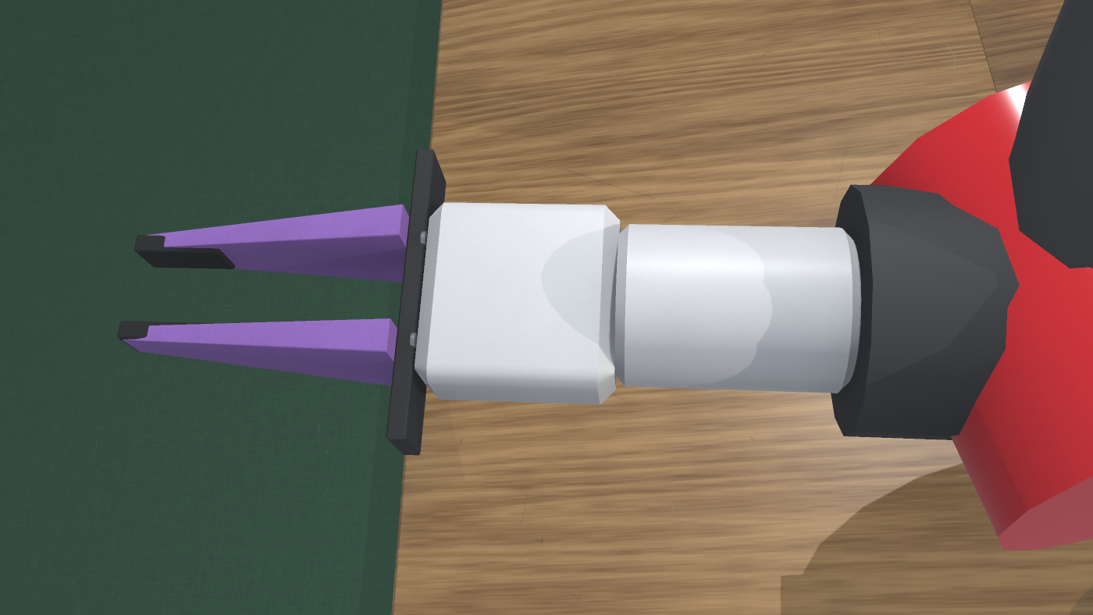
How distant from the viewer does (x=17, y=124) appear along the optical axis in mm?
1801

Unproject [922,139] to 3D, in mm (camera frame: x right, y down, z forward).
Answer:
(112, -50, 321)

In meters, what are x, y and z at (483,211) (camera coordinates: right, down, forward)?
(-0.020, -0.031, 0.341)

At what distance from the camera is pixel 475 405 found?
1.759 ft

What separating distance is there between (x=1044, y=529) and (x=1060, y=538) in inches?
0.95

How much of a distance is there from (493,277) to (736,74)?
304 mm

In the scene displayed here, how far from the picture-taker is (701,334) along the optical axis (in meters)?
0.314

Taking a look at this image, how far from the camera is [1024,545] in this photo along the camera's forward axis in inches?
12.83

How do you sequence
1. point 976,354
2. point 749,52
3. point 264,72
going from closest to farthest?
1. point 976,354
2. point 749,52
3. point 264,72

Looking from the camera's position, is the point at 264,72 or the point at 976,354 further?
the point at 264,72

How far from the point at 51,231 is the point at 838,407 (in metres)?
1.596

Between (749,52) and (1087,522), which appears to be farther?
(749,52)

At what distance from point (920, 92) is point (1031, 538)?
299 mm

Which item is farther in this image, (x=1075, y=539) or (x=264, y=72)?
(x=264, y=72)

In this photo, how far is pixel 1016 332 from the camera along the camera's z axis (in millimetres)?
290

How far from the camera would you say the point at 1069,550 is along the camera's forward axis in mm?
444

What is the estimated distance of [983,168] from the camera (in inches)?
12.08

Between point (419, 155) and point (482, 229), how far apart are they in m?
0.035

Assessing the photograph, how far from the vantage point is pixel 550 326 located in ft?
1.069

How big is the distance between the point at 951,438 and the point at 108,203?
1.584 m

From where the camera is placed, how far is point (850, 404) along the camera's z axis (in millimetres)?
324

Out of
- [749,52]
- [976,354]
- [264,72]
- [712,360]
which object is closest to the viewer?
[976,354]

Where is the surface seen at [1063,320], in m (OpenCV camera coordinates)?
(0.136, 0.003, 0.283)
